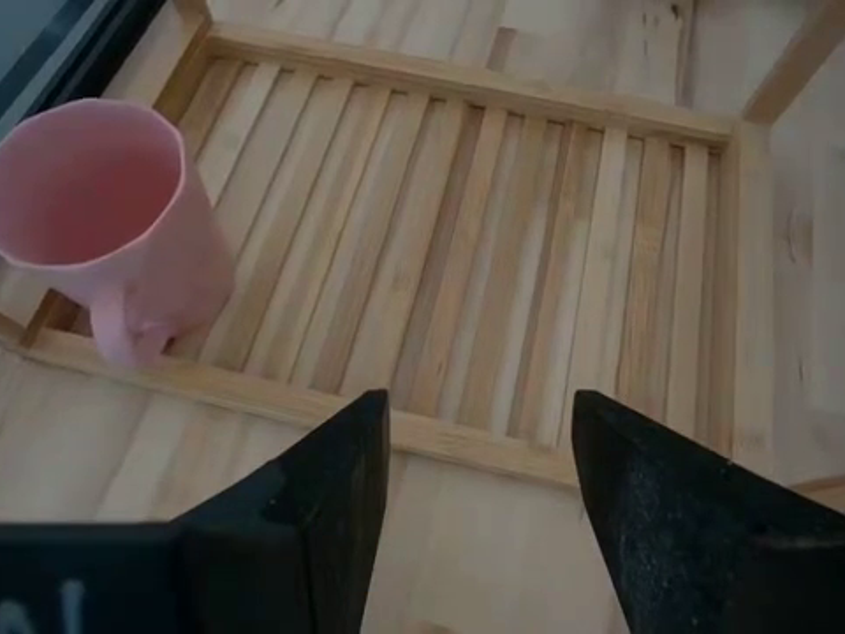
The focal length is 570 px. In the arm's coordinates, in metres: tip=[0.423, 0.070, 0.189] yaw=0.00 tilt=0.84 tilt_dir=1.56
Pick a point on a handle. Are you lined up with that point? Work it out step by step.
Handle: at (131, 351)
Spot straight below the gripper: (455, 548)
Gap right in the picture ≈ -0.142 m
Gap up in the picture ≈ 0.069 m
Picture right, in the arm's axes = (cos(yaw), sin(yaw)) = (cos(0.00), sin(0.00)) = (1.000, 0.000)
Picture up, in the arm's axes = (-sin(yaw), cos(yaw)) = (0.000, 1.000)
Move = gap right × picture right + gap up × picture up = -0.142 × (1.000, 0.000) + 0.069 × (0.000, 1.000) = (-0.142, 0.069) m
New position = tip + move = (0.423, 0.070) + (-0.142, 0.069) = (0.281, 0.139) m
Length of the move = √((-0.142)² + 0.069²) = 0.158 m
Lined up (within 0.02 m)? 0.158 ≥ 0.02, so no
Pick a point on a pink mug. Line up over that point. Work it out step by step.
Pink mug: at (92, 208)
Spot straight below the gripper: (455, 548)
Gap right in the picture ≈ -0.181 m
Gap up in the picture ≈ 0.146 m
Picture right, in the arm's axes = (cos(yaw), sin(yaw)) = (cos(0.00), sin(0.00)) = (1.000, 0.000)
Picture up, in the arm's axes = (-sin(yaw), cos(yaw)) = (0.000, 1.000)
Move = gap right × picture right + gap up × picture up = -0.181 × (1.000, 0.000) + 0.146 × (0.000, 1.000) = (-0.181, 0.146) m
New position = tip + move = (0.423, 0.070) + (-0.181, 0.146) = (0.242, 0.216) m
Length of the move = √((-0.181)² + 0.146²) = 0.233 m
Lined up already (within 0.02 m)? 0.233 ≥ 0.02, so no
